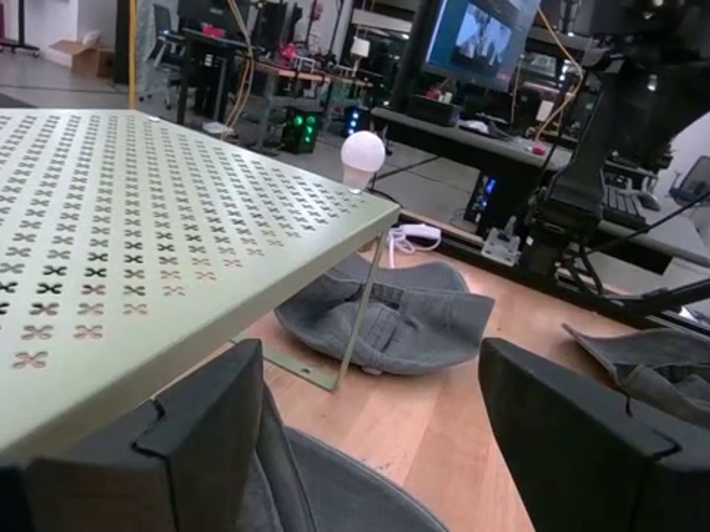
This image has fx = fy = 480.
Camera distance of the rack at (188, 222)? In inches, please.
Around 7.7 in
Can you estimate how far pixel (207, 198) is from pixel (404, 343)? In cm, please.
Around 26.2 cm
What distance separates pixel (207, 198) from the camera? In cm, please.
Around 22.9 cm
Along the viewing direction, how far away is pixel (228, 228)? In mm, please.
Around 201 mm
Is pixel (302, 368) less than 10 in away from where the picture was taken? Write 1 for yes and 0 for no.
0
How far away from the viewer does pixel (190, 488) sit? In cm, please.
Around 6.4 cm
